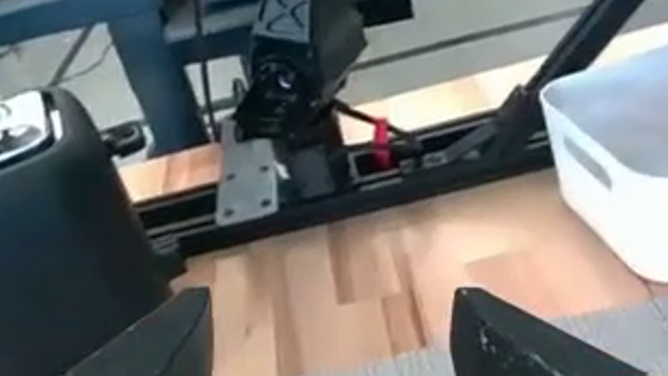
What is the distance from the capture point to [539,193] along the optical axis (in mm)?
520

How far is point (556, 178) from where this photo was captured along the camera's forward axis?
0.53m

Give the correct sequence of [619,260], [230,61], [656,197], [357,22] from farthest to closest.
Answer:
[230,61] > [357,22] > [619,260] > [656,197]

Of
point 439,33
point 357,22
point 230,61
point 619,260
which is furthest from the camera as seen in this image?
point 439,33

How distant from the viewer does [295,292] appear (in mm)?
487

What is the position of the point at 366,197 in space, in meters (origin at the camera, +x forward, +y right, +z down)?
(0.540, 0.023, 0.007)

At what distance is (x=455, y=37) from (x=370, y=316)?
2.36 m

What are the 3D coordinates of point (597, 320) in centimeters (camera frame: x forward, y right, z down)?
(41.3, 14.9, 7.6)

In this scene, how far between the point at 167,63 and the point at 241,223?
403 millimetres

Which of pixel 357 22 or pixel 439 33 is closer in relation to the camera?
pixel 357 22

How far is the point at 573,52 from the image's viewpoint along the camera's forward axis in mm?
505

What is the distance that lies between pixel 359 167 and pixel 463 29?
2.27 m

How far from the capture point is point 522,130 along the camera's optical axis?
0.53 metres

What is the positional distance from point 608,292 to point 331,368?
6.68 inches

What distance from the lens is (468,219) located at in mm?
515

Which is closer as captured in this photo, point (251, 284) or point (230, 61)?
point (251, 284)

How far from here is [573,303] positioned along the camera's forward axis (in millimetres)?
428

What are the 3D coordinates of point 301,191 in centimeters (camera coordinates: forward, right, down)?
(54.3, -2.6, 0.3)

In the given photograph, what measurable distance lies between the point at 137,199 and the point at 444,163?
282 millimetres

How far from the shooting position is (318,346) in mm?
441

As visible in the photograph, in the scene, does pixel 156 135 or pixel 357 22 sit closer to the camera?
pixel 357 22

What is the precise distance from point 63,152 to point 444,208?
28.4 centimetres

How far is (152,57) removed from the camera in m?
0.87
